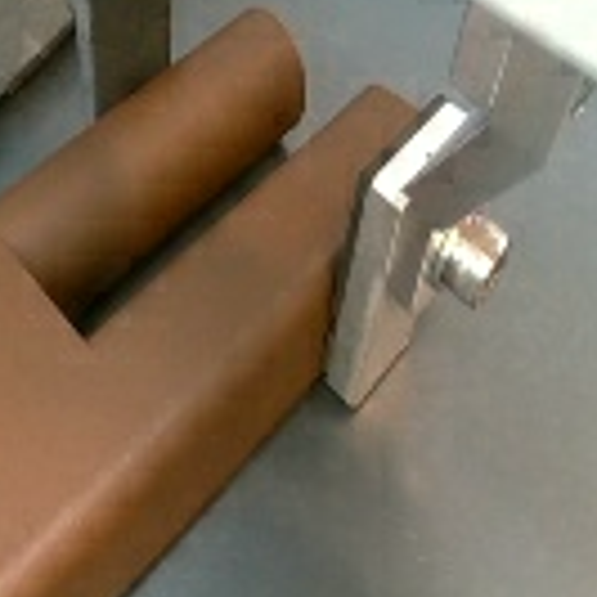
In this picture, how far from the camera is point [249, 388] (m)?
0.130 m
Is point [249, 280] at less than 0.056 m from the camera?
no
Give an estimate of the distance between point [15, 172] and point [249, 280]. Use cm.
7.2 cm
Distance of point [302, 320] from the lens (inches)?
5.4 in
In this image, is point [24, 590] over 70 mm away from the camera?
yes
